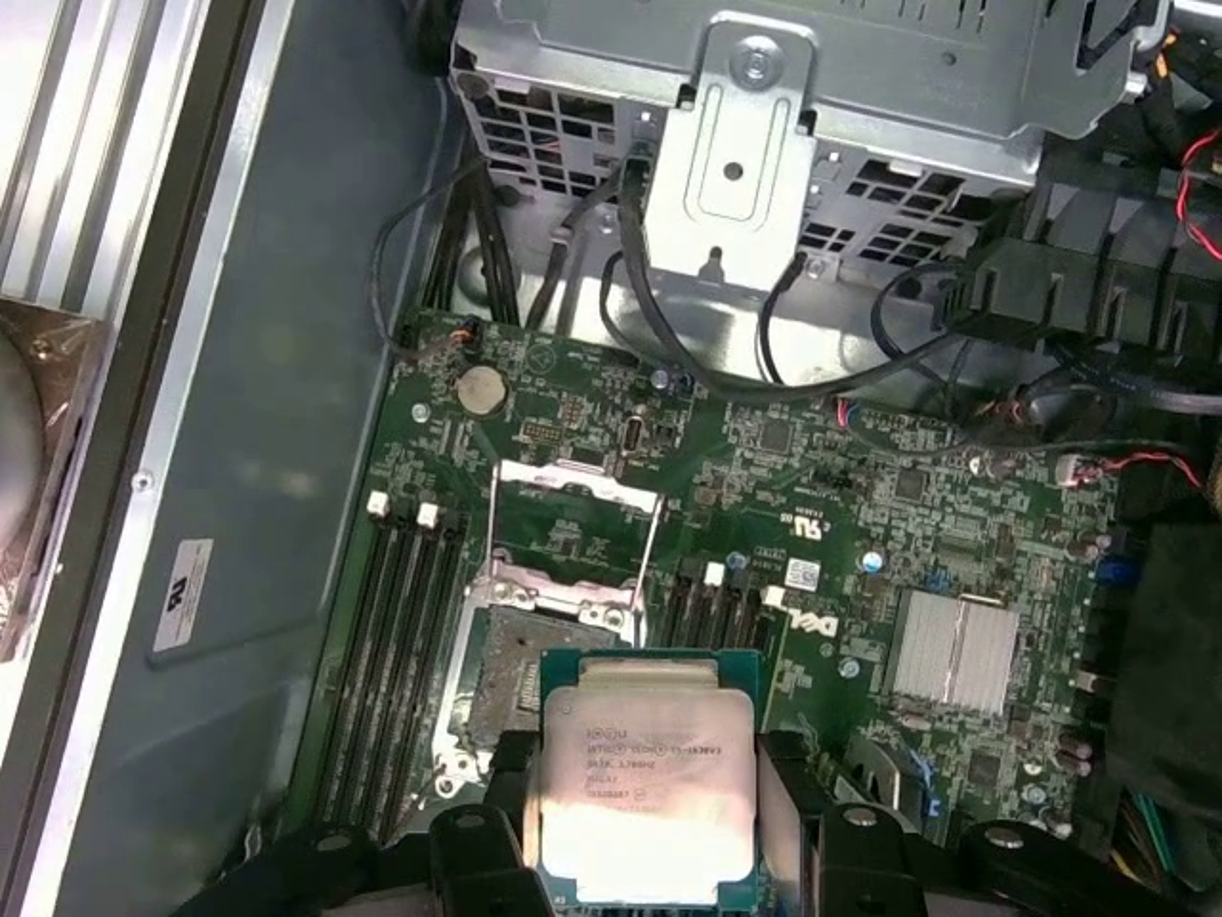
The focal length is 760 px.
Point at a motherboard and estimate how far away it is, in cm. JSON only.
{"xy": [909, 591], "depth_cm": 30.0}
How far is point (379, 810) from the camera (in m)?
0.304
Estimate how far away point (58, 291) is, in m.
0.349
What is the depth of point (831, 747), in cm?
30.4
